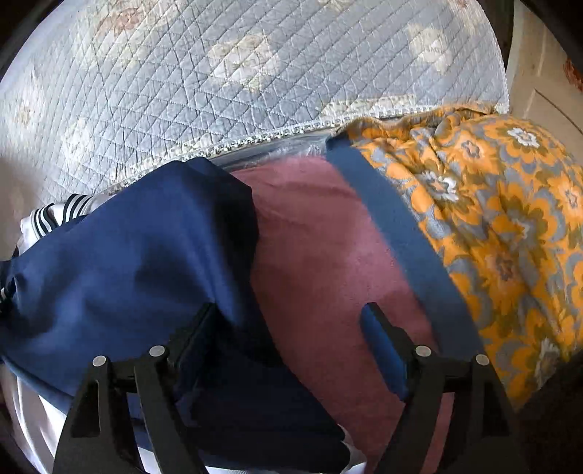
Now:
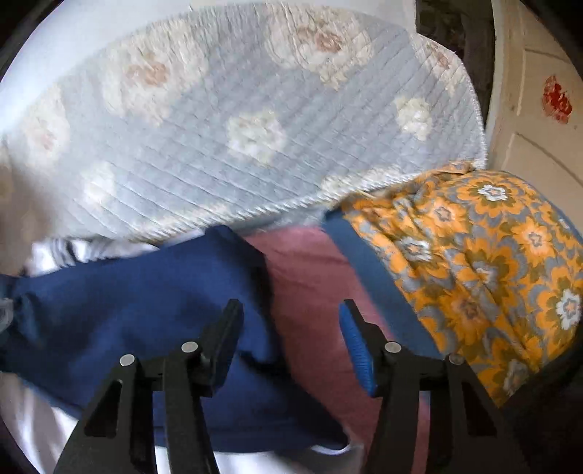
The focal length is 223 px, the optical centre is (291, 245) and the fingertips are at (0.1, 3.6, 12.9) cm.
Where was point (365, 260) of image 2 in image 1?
[380, 194]
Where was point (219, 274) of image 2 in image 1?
[195, 222]
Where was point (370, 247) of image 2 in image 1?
[386, 180]
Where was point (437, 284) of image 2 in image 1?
[468, 232]
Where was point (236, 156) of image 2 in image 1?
[221, 84]
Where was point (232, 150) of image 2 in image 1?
[217, 79]
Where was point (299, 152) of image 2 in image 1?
[296, 76]
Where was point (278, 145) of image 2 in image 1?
[270, 68]
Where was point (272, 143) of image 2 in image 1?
[262, 67]
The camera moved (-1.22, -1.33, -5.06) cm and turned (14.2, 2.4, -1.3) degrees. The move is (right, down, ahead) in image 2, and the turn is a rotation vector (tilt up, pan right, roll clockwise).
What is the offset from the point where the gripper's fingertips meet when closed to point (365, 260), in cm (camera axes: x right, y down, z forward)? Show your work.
Match in image 1: (380, 194)
Lens distortion: small
Corrected for the turn = (380, 194) rotated by (-14.2, -2.4, 1.3) degrees = (368, 252)
Parallax in y = 252 − 260 = -8 px, too small to triangulate
Estimated depth ≈ 23.9 cm
Right of the camera ≈ 8.3 cm
Down from the camera ≈ 1.7 cm
From the fingertips = (right, down, depth) − fingertips = (8.3, 1.7, 23.9) − (0.1, 3.6, 12.9) = (8.2, -1.9, 11.0) cm
If I closed now, would that point be between the fingertips? no
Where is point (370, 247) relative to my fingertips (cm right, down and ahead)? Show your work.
Match in image 1: (386, 180)
Lens distortion: small
Corrected for the turn = (386, 180) rotated by (-14.2, -2.4, 1.3) degrees = (373, 240)
Parallax in y = 240 − 247 = -7 px, too small to triangulate
Estimated depth ≈ 25.2 cm
Right of the camera ≈ 9.3 cm
Down from the camera ≈ 0.3 cm
From the fingertips = (right, down, depth) − fingertips = (9.3, 0.3, 25.2) − (0.1, 3.6, 12.9) = (9.2, -3.3, 12.3) cm
If I closed now, would that point be between the fingertips? no
